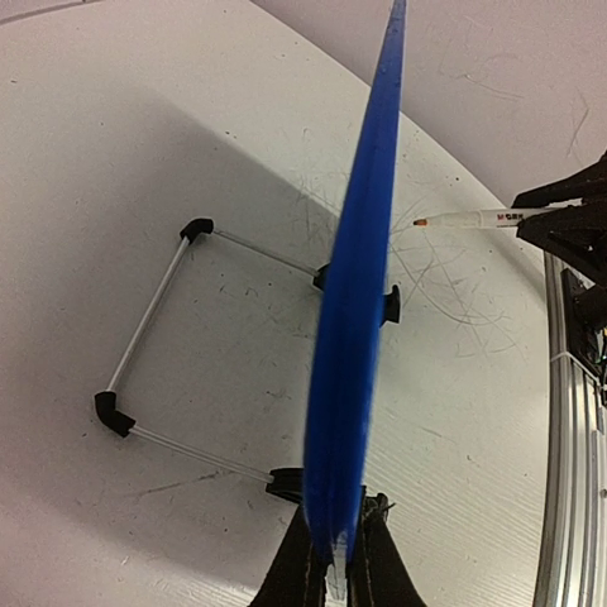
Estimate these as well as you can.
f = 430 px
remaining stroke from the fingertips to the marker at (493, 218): 157 mm
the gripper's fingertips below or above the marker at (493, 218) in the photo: Below
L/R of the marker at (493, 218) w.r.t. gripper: Right
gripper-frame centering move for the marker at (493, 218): 82 mm to the right, 30 mm up
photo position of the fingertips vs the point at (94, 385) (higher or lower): Lower
